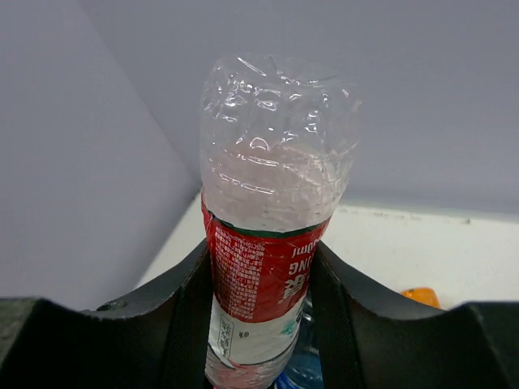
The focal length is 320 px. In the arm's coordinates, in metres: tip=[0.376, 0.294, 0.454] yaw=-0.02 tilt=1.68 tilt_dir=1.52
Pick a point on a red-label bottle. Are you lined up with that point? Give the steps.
Red-label bottle: at (272, 244)
Where the gripper would land, going straight down: (262, 237)
Error right in the picture ≈ 0.011 m
Error up in the picture ≈ -0.025 m
Picture right, in the arm's axes = (cos(yaw), sin(yaw)) = (cos(-0.02), sin(-0.02)) = (1.000, -0.020)
Picture up, in the arm's axes = (-sin(yaw), cos(yaw)) = (0.020, 1.000)
Move = error right × picture right + error up × picture up = 0.011 × (1.000, -0.020) + (-0.025) × (0.020, 1.000) = (0.010, -0.025) m
Goal = tip + move = (0.376, 0.294) + (0.010, -0.025) = (0.386, 0.269) m
Distance to move = √(0.010² + (-0.025)²) = 0.027 m
Lined up (within 0.02 m)? 0.027 ≥ 0.02, so no
